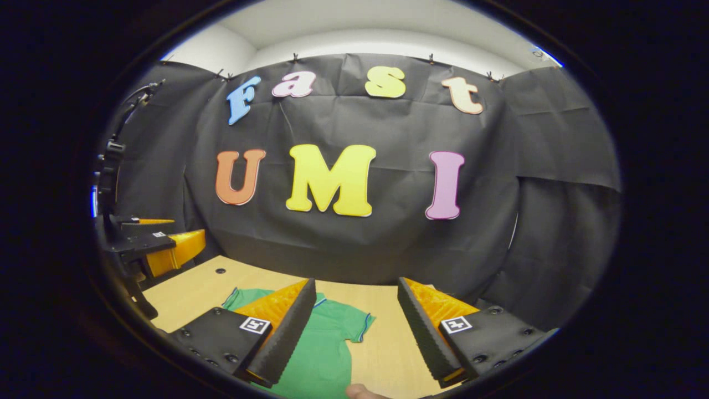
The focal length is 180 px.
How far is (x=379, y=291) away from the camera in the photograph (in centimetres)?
67.4

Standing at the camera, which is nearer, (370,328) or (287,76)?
(370,328)

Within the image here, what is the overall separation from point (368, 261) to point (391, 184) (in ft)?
1.207

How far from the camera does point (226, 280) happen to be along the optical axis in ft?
1.798

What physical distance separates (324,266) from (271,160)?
0.587 m

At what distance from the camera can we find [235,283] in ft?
1.804

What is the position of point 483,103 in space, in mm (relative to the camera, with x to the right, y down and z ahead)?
(676, -607, 601)

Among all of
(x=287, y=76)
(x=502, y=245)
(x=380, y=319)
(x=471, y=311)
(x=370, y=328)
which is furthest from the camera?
(x=287, y=76)

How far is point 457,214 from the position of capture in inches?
25.82

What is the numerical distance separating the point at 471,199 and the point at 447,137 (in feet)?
1.047

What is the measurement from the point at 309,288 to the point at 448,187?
0.683 meters

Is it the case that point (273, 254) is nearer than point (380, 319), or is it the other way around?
point (380, 319)

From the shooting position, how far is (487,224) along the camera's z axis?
64.7 centimetres

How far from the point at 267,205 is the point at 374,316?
66.3 cm

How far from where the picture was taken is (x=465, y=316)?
6.2 centimetres

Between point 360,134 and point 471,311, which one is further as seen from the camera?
point 360,134

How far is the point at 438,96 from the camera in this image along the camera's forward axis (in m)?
0.658

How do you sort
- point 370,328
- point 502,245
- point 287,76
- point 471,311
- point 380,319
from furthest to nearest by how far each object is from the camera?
point 287,76 → point 502,245 → point 380,319 → point 370,328 → point 471,311

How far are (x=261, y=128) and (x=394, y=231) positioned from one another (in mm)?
822

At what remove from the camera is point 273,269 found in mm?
743

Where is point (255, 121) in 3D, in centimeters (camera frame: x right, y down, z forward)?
(-51.3, -48.3, 71.5)

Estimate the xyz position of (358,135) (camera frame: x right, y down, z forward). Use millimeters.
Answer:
(11, -329, 697)

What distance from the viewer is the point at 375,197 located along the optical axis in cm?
68.6
